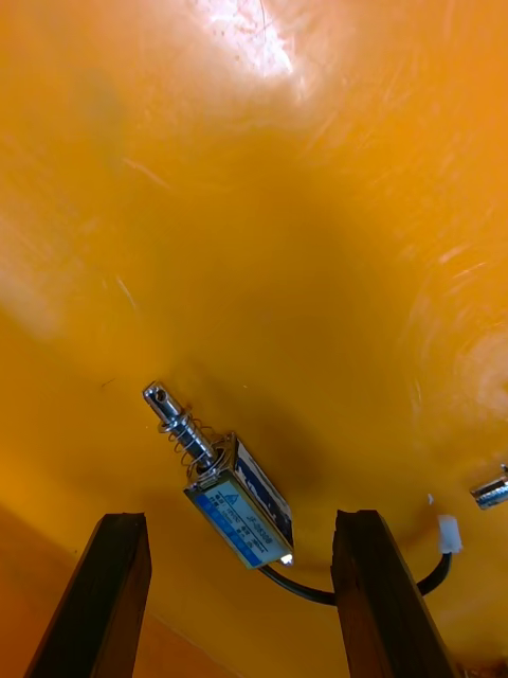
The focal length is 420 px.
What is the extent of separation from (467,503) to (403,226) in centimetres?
7.8

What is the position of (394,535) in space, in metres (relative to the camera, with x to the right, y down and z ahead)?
(0.042, 0.058, 0.117)

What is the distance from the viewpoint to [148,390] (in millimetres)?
98

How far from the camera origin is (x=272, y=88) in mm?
79

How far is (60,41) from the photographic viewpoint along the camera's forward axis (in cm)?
7.7

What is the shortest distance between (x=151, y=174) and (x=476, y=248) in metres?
0.070

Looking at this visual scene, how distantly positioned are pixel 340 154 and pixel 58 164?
0.188ft

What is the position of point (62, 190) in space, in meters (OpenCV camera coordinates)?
(-0.038, -0.029, 0.087)

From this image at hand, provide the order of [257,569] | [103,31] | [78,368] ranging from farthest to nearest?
[257,569] → [78,368] → [103,31]

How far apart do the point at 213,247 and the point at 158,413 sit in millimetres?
41

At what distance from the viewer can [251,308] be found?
0.095 meters

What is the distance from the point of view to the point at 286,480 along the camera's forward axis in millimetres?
111

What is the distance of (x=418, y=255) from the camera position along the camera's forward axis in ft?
0.293

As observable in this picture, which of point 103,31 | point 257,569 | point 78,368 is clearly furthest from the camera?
point 257,569

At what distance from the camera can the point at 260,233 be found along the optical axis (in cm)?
8.9

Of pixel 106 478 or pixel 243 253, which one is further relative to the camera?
pixel 106 478

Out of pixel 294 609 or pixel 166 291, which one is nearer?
pixel 166 291

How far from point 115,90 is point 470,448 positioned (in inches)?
4.56

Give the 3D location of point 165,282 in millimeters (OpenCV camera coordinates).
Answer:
(-17, -10, 93)

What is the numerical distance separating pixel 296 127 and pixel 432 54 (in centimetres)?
2.8

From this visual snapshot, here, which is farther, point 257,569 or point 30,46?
point 257,569

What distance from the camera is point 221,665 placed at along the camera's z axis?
139 mm

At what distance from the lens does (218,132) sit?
82 mm
